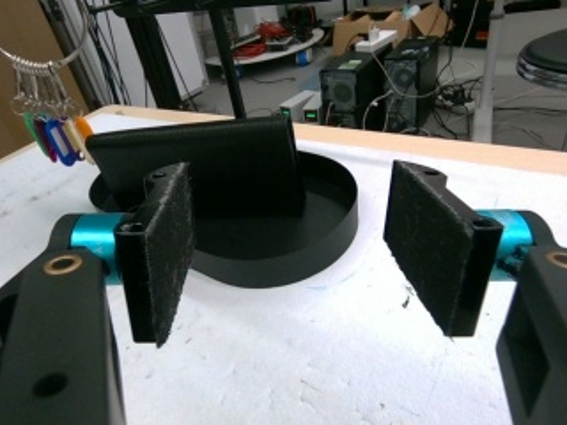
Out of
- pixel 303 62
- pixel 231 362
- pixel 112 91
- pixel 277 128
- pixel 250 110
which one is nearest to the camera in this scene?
pixel 231 362

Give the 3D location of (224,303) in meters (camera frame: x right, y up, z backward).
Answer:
(-0.044, -0.067, -0.280)

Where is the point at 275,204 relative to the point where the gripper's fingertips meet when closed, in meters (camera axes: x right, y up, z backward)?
(-0.010, 0.014, -0.232)

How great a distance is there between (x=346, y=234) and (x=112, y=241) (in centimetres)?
23.0

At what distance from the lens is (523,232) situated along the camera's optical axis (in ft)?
0.28

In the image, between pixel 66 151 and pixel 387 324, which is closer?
pixel 387 324

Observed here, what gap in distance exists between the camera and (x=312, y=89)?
2437 mm

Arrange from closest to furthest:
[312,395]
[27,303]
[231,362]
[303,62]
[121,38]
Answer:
[27,303] → [312,395] → [231,362] → [121,38] → [303,62]

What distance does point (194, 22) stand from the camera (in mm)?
2436

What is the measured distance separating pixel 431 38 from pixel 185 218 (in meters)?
1.88

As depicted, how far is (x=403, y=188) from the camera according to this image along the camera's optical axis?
107 mm

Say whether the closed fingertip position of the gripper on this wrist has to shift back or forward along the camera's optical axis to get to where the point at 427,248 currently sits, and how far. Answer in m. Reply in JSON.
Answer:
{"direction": "back", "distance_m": 0.018}

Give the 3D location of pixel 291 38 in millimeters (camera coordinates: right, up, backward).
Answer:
(57, 1323, -2918)

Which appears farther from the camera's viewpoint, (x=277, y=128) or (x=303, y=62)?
(x=303, y=62)

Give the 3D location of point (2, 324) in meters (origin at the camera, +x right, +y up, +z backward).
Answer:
(-0.052, -0.021, -0.068)

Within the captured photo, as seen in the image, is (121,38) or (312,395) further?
(121,38)

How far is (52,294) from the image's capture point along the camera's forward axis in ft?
0.20

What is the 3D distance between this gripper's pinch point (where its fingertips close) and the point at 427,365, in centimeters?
15.6

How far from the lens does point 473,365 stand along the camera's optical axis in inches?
8.56

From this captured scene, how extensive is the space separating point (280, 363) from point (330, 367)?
3.0 cm

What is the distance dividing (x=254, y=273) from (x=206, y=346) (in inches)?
2.33

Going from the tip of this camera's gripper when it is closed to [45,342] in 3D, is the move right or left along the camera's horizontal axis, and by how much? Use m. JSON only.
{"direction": "left", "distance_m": 0.036}

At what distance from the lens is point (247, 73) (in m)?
2.94

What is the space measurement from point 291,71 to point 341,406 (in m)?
2.83

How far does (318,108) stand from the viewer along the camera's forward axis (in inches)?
70.59

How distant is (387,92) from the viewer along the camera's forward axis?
1.65 metres

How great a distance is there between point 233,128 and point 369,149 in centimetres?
17.9
